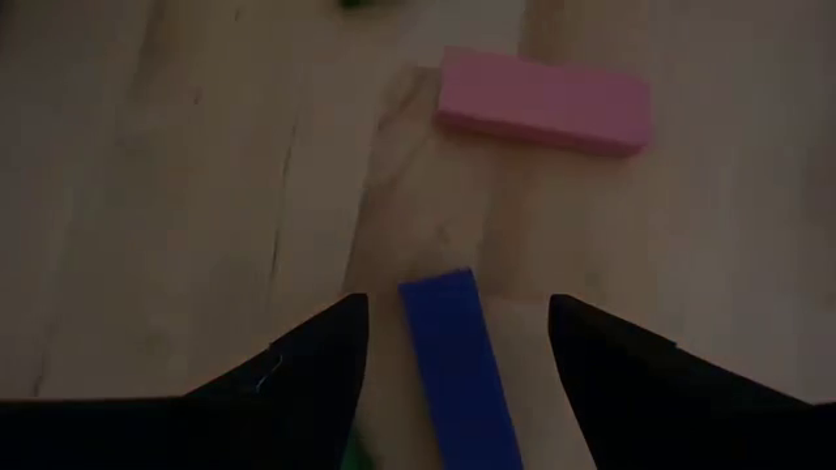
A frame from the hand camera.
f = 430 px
Query: Before the grasp: does the pink block seen at x=542, y=97 fit within a 0.01 metres grip aperture? True or false?
Result: False
Query: Measure how far the blue block seen at x=455, y=359 and the pink block seen at x=542, y=97 are from each other. Reply in plain English.
Result: The distance from the blue block seen at x=455, y=359 to the pink block seen at x=542, y=97 is 0.095 metres.
Query: Let me know the depth of the pink block seen at x=542, y=97. Reply in plain English.
Result: The range from the camera to the pink block seen at x=542, y=97 is 0.148 metres.
